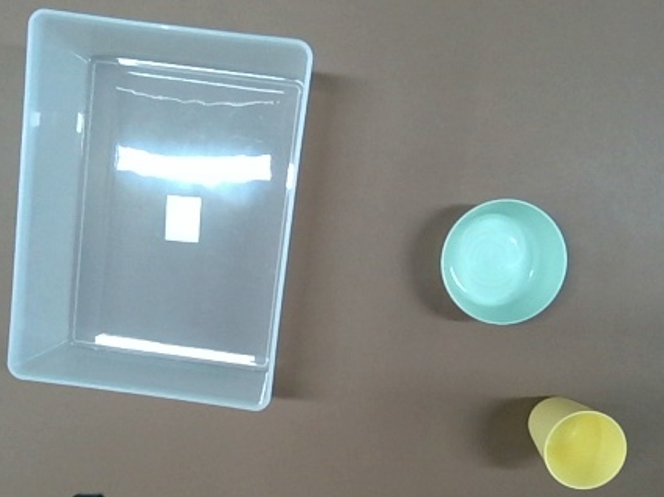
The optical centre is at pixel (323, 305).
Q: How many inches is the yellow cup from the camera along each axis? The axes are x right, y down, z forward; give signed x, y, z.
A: [10.3, 5.5, 24.1]
